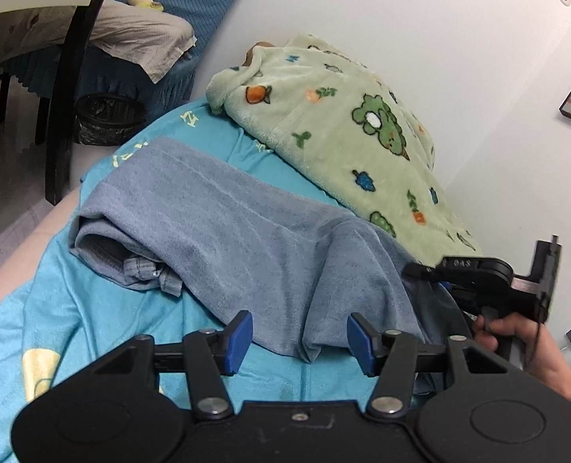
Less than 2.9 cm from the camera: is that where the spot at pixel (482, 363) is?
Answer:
no
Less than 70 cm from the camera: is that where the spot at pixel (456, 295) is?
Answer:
yes
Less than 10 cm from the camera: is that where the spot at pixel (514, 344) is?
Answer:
no
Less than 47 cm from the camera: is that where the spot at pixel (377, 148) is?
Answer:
no
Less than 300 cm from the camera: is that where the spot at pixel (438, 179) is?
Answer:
yes
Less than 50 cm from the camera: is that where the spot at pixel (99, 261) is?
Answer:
yes
